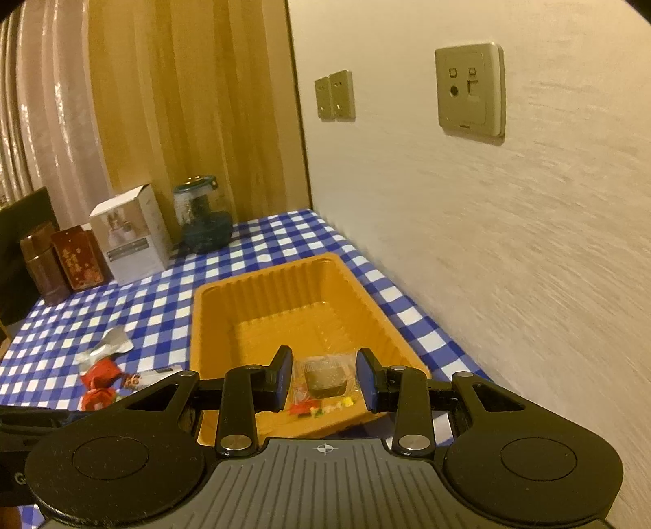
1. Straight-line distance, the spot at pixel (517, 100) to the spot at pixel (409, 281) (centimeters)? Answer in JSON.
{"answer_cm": 30.1}
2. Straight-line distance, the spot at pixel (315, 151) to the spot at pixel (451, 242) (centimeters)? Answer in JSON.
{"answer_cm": 47.2}
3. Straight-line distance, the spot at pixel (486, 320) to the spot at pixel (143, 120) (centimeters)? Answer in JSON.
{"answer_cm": 78.0}
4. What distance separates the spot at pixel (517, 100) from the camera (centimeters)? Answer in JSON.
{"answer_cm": 17.2}
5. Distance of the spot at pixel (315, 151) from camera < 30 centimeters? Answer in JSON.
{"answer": false}
